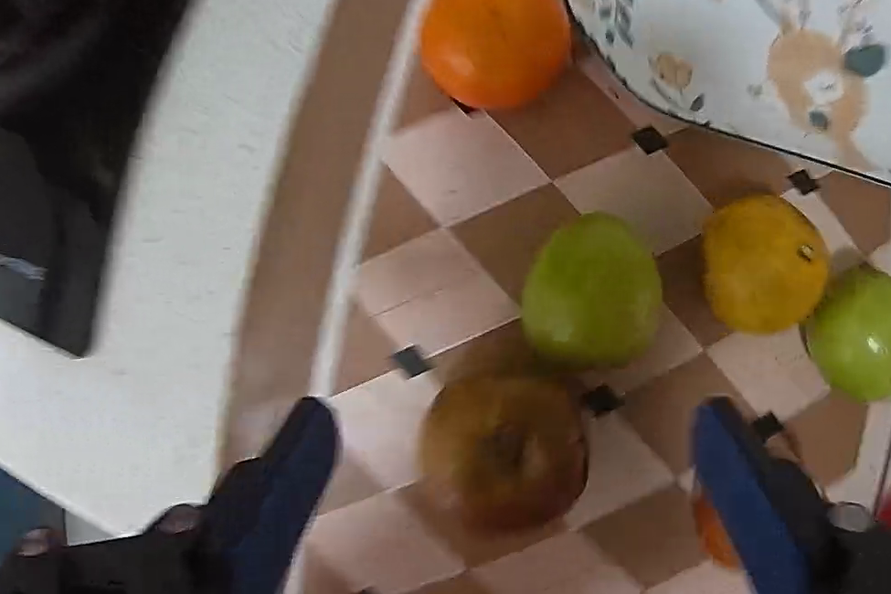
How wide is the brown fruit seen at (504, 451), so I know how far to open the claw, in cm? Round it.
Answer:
6 centimetres.
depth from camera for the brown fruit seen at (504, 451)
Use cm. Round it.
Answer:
18 centimetres.
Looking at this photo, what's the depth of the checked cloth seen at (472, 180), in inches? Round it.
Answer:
10 inches.
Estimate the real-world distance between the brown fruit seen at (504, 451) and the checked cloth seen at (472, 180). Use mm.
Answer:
118 millimetres.
